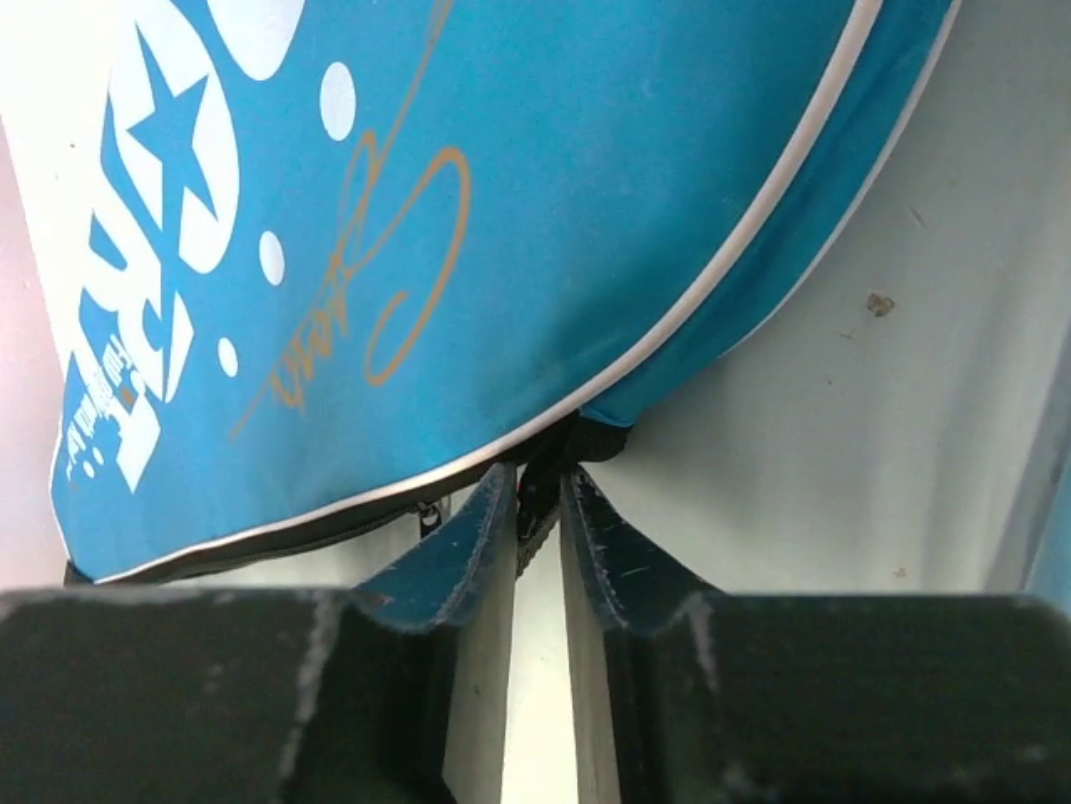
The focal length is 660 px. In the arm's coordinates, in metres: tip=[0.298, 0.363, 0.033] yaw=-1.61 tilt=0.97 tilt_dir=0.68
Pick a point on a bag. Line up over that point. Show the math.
Bag: at (410, 243)
Spot straight below the gripper: (537, 480)
Error right in the image ≈ -0.040 m
Error up in the image ≈ 0.053 m
Image right, in the arm's axes = (cos(yaw), sin(yaw)) = (cos(-1.61), sin(-1.61)) = (-0.039, -0.999)
Image up, in the arm's axes = (-sin(yaw), cos(yaw)) = (0.999, -0.039)
Move = error right × image right + error up × image up = -0.040 × (-0.039, -0.999) + 0.053 × (0.999, -0.039) = (0.055, 0.038) m
New position = tip + move = (0.298, 0.363) + (0.055, 0.038) = (0.353, 0.401) m
Length of the move = √(0.055² + 0.038²) = 0.067 m
Already lined up (within 0.02 m)? 0.067 ≥ 0.02, so no
